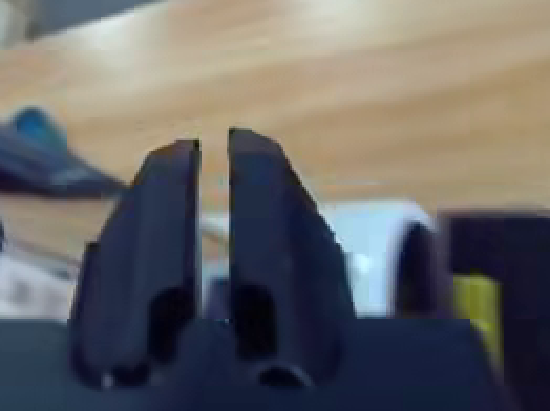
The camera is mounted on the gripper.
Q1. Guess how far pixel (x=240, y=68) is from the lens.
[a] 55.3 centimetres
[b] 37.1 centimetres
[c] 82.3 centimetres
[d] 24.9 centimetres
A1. [a] 55.3 centimetres

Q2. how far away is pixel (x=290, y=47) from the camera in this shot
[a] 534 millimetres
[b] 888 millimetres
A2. [a] 534 millimetres

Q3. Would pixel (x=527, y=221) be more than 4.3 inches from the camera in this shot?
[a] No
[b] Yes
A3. [b] Yes

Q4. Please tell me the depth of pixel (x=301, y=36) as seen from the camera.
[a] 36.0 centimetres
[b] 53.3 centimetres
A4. [b] 53.3 centimetres

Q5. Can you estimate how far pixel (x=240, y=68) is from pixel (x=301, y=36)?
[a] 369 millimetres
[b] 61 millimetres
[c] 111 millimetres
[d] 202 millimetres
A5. [b] 61 millimetres

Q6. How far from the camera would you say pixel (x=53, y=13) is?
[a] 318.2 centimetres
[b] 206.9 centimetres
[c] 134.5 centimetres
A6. [b] 206.9 centimetres

